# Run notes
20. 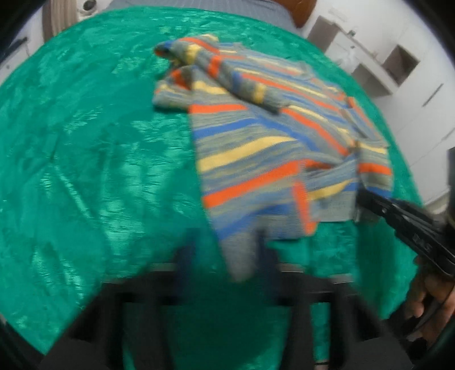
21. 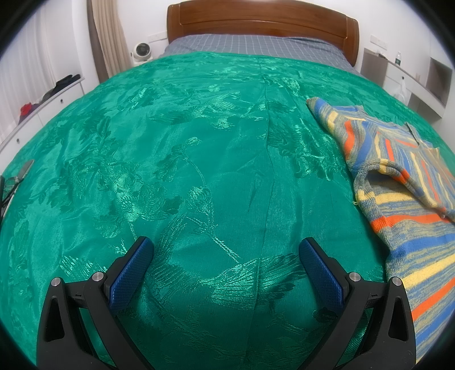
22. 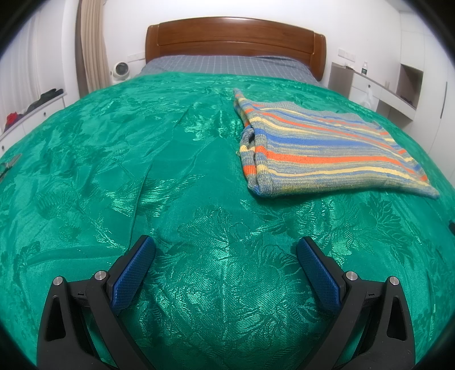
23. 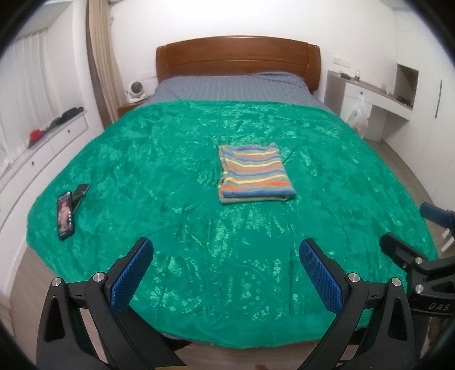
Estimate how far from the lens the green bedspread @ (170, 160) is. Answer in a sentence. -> The distance between the lens and the green bedspread @ (170, 160) is 56.1 cm.
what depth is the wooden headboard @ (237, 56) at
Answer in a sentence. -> The wooden headboard @ (237, 56) lies at roughly 146.6 cm from the camera.
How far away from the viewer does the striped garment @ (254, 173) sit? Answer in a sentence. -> Measured from the camera, the striped garment @ (254, 173) is 47.1 cm away.
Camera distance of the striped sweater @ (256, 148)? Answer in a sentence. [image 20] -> As far as I can tell, the striped sweater @ (256, 148) is 12.2 cm from the camera.
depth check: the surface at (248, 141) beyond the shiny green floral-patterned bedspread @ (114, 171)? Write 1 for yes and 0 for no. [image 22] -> 1
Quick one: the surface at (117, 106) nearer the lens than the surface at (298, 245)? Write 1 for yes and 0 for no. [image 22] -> 0
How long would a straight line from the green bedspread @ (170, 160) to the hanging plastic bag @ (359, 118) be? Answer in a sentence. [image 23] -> The actual distance between the green bedspread @ (170, 160) and the hanging plastic bag @ (359, 118) is close to 186.4 cm.
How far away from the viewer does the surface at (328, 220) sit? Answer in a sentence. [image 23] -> The camera is separated from the surface at (328, 220) by 35.5 cm.
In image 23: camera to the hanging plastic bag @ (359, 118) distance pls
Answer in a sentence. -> The photo places the hanging plastic bag @ (359, 118) at a depth of 131.6 cm.
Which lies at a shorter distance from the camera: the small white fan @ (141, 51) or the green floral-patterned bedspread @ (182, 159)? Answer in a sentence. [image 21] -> Between the small white fan @ (141, 51) and the green floral-patterned bedspread @ (182, 159), the one that comes first in depth is the green floral-patterned bedspread.
